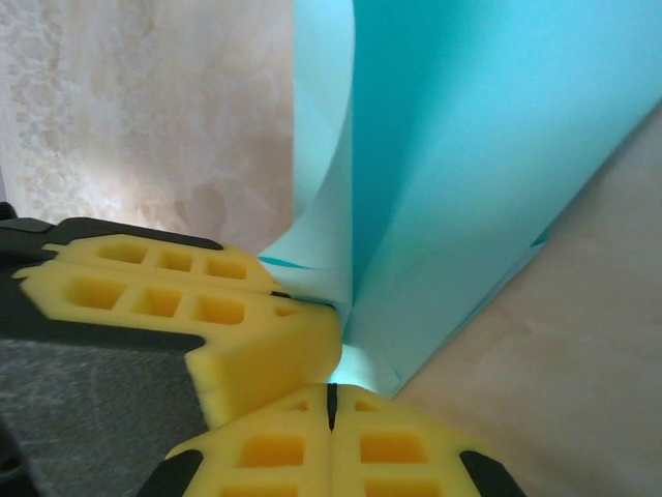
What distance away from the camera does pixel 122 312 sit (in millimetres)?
73

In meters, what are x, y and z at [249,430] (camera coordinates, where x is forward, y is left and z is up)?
(0.071, 0.014, -0.031)

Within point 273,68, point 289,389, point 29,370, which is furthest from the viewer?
point 273,68

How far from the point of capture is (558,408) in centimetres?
6.9

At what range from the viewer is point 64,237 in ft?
0.305

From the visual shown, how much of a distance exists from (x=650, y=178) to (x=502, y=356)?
0.122 ft

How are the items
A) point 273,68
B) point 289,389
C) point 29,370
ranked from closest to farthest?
point 29,370 < point 289,389 < point 273,68

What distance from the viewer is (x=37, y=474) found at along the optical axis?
0.227 ft

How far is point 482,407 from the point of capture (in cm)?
7.9

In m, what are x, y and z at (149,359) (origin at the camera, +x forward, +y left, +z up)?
(0.065, 0.029, -0.017)

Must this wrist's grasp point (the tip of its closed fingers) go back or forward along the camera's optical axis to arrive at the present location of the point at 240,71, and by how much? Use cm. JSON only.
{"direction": "forward", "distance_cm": 2.3}

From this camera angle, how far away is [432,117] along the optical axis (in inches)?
2.90

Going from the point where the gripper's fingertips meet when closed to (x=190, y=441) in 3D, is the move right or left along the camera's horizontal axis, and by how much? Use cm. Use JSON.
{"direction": "left", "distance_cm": 2.4}

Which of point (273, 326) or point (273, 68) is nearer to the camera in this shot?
point (273, 326)

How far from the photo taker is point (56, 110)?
26.8 centimetres

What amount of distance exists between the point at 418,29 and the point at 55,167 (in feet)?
1.035

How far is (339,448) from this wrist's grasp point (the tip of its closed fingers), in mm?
29

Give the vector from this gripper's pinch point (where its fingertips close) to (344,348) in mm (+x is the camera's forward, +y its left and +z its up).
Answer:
(11, -3, 11)

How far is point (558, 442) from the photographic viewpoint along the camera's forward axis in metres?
0.070

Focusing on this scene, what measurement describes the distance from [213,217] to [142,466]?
0.085 metres

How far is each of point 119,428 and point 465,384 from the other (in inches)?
2.54

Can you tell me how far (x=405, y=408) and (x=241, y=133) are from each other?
0.291 ft

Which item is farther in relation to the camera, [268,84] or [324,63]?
[268,84]

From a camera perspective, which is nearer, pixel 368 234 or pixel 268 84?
pixel 368 234

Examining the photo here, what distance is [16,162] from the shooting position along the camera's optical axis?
0.415 m

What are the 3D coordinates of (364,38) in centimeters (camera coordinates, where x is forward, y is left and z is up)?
(7.7, -0.6, 4.1)
